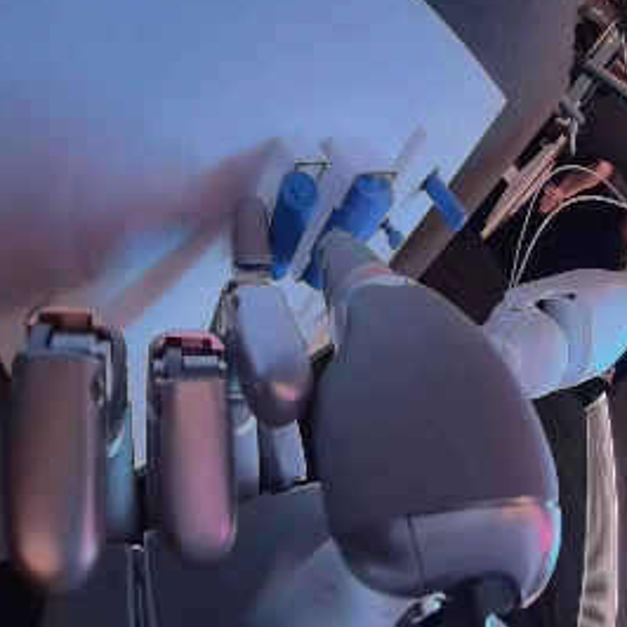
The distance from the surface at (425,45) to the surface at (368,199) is 3 inches.
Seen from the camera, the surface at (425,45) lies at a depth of 5 inches.
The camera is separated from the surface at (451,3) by 5 inches.
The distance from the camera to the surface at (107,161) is 3 inches.
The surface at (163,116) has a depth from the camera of 3 inches.
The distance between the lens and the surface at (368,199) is 6 inches.
